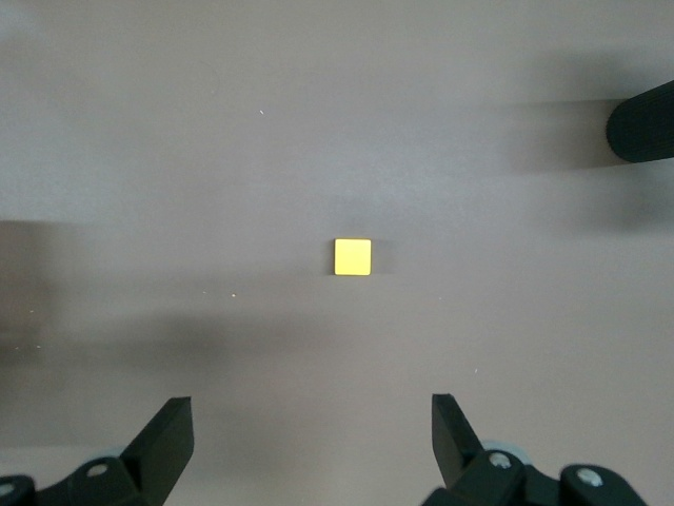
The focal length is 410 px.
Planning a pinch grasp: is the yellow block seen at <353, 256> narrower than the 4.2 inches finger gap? Yes
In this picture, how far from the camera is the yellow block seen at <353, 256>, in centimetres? About 56.5 centimetres
